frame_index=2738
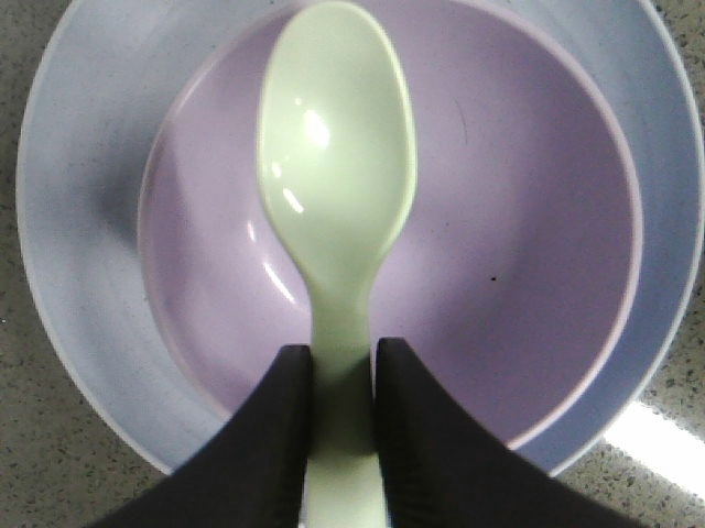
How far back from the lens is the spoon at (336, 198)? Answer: 12.8 centimetres
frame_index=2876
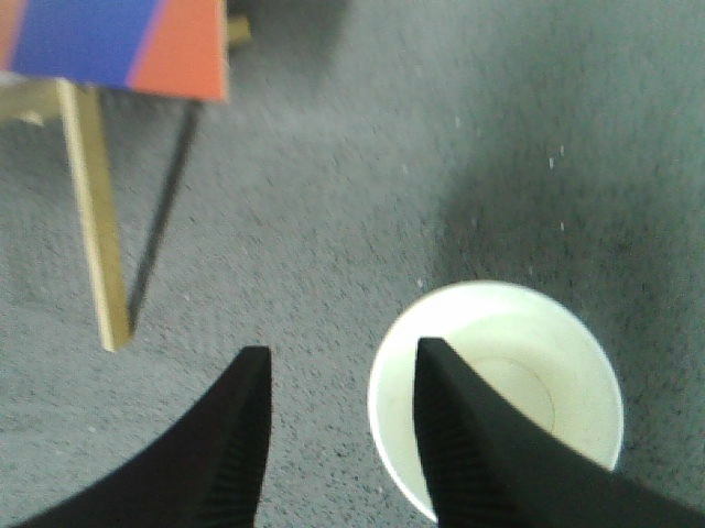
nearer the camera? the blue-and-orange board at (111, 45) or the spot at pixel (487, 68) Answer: The blue-and-orange board at (111, 45)
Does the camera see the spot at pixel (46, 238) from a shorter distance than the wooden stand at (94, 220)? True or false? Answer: False
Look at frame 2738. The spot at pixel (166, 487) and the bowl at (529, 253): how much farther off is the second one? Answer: 10.4 centimetres
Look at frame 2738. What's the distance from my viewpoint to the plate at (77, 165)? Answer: 19.1 centimetres
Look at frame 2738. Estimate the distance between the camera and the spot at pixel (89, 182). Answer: 19.3 centimetres
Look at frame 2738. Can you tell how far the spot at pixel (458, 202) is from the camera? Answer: 19.1 centimetres
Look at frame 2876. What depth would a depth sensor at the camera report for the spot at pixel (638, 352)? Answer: 29.8 centimetres
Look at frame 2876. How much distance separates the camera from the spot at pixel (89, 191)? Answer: 32.8 centimetres
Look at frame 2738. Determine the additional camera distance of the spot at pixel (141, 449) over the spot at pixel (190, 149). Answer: 2.9 centimetres
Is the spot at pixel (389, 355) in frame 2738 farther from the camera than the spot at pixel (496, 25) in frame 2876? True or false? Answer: False
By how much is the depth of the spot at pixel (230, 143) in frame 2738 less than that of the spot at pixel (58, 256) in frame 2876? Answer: 26.3 centimetres
